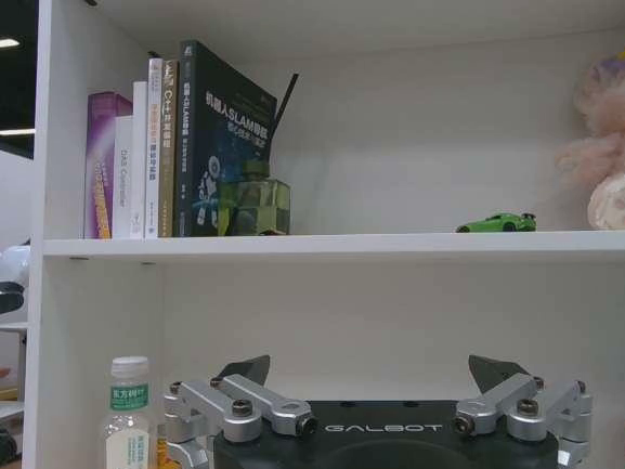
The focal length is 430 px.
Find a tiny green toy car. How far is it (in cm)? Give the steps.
Pixel: (502, 221)
Endpoints: (470, 222), (535, 221)
Size in the image = √((535 - 470)² + (222 - 221)²) = 65 px
Actual size ≈ 6.4 cm
Depth = focal length · actual size / size in the image = 430 · 6.4 / 65 = 42.3 cm
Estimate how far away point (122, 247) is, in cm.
48.1
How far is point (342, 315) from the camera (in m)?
0.67
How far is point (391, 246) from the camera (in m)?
0.42
